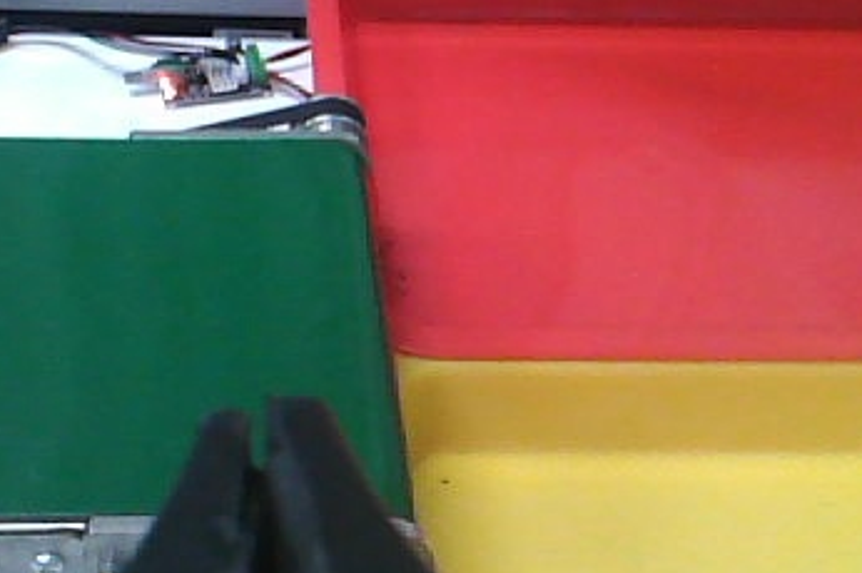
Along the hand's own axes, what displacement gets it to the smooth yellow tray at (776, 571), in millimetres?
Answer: Right by 147 millimetres / down by 163 millimetres / forward by 196 millimetres.
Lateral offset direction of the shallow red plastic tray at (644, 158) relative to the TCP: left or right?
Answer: Right.
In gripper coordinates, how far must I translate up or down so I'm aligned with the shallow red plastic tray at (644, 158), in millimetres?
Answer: Down by 103 millimetres.
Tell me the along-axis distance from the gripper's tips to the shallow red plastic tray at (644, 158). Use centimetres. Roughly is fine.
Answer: Around 38 centimetres.
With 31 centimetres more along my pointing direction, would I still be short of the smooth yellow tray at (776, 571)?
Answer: No.
